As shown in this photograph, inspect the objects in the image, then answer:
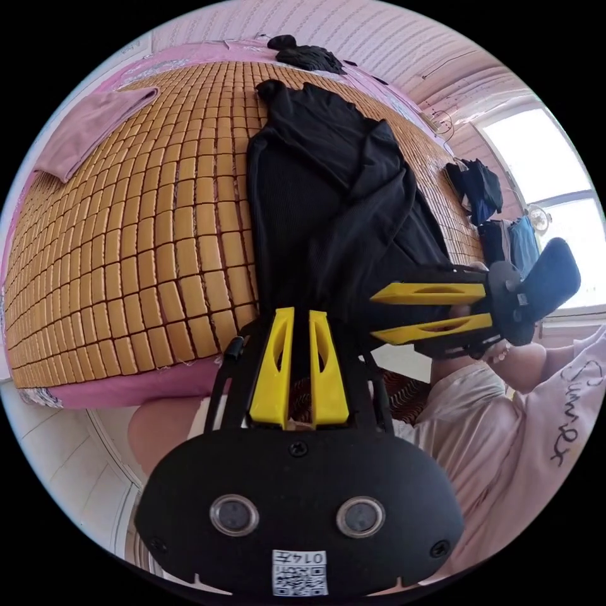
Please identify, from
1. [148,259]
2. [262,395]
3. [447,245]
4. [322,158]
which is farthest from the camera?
[447,245]

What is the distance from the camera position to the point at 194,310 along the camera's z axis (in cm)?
15.3

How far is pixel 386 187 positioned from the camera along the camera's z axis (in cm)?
24.4

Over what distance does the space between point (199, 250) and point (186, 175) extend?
0.347 feet

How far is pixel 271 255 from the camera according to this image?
0.183 m

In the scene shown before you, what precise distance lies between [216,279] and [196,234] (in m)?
0.056

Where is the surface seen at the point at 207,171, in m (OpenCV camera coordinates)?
(-0.118, -0.168, 0.158)

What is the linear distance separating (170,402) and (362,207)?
35.5cm

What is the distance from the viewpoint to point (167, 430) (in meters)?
0.144

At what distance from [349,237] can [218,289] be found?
17.3 cm

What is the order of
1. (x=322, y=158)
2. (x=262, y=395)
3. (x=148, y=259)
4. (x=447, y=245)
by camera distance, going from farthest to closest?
1. (x=447, y=245)
2. (x=322, y=158)
3. (x=148, y=259)
4. (x=262, y=395)

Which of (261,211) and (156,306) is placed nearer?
(156,306)

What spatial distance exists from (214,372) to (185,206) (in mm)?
184

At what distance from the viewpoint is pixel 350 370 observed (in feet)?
0.256

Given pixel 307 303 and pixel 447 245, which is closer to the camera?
pixel 307 303

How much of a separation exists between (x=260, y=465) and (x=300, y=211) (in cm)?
22.9

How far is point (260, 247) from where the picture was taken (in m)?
0.176

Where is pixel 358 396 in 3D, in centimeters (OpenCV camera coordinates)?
(2.2, 3.6, 6.7)

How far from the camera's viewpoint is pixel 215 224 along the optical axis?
0.540 ft

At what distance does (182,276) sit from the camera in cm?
14.9

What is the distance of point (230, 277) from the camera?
17.0 cm

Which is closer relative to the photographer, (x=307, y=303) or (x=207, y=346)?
(x=207, y=346)

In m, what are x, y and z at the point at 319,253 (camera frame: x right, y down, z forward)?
(0.016, -0.063, 0.196)
